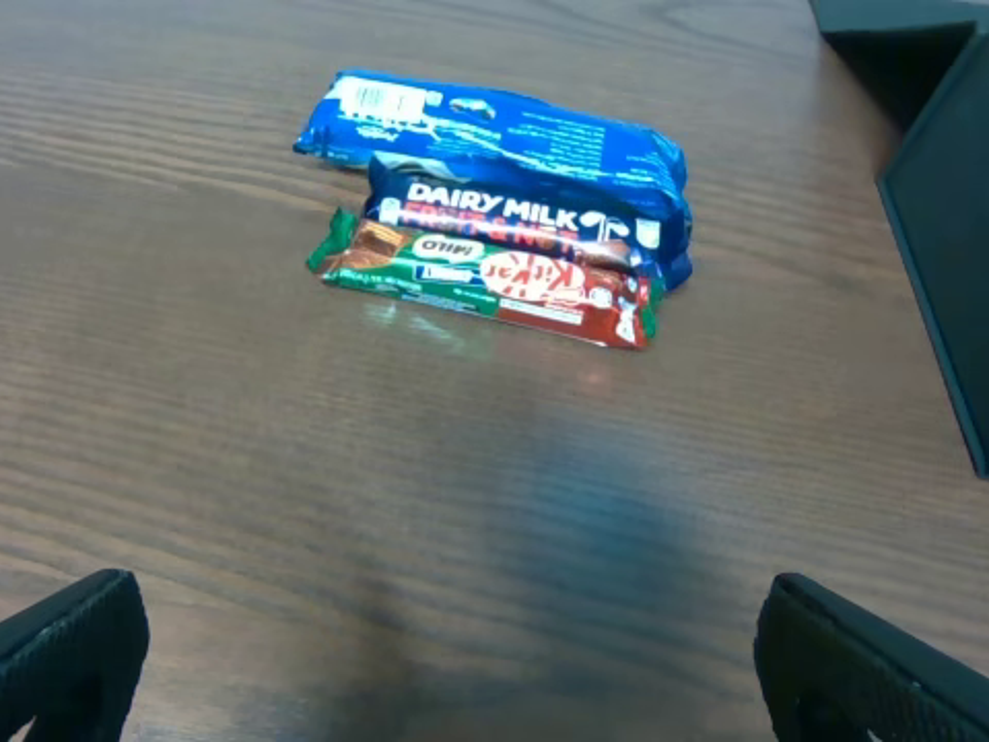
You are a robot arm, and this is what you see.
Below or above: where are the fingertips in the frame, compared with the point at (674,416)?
below
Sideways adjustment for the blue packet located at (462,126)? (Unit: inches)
0.3 inches to the right
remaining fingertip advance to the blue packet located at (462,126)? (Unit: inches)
9.3 inches
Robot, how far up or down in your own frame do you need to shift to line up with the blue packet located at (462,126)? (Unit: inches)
1.6 inches up
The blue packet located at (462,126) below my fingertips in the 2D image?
no
